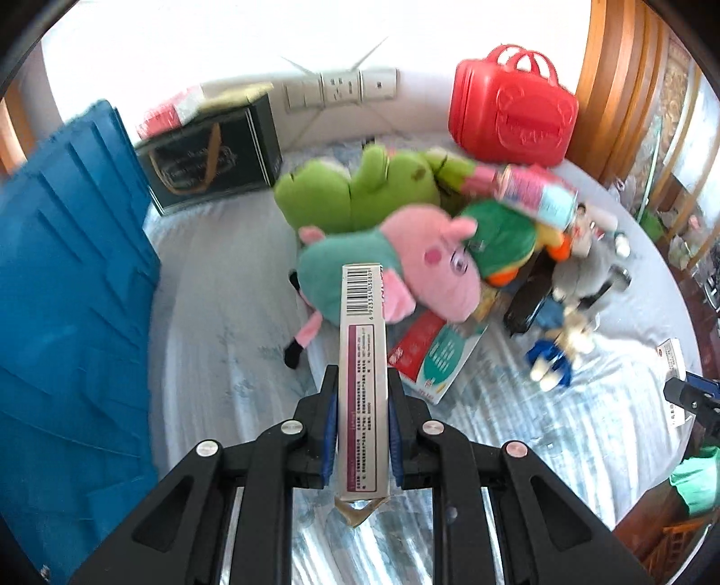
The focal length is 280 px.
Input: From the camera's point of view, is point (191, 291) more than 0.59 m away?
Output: No.
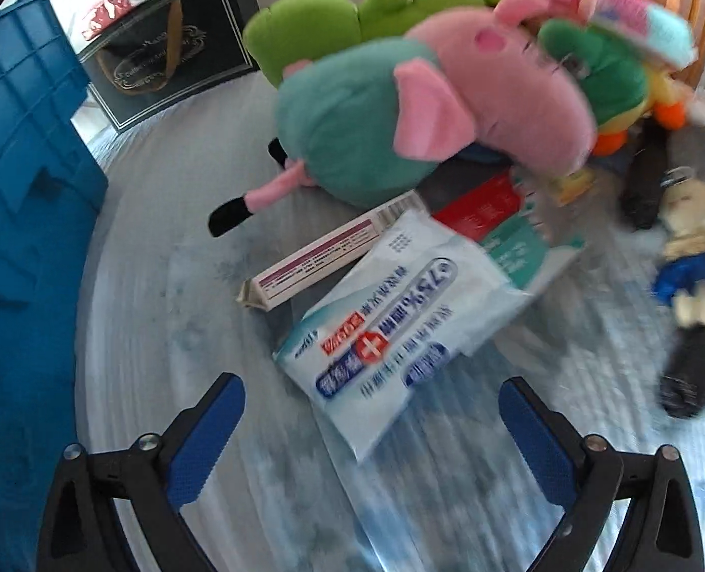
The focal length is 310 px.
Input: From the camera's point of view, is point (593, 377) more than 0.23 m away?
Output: No.
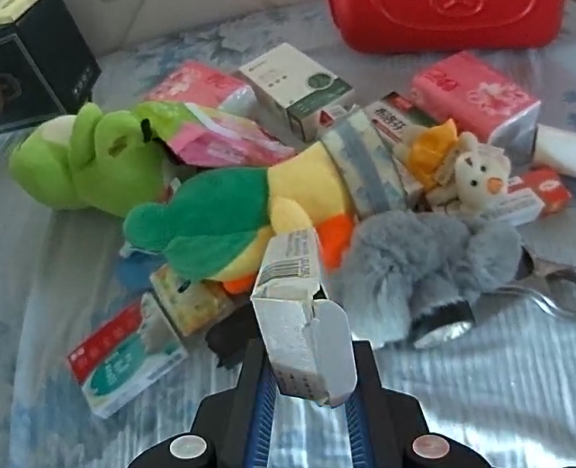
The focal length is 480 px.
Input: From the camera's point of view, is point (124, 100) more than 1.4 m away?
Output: No.
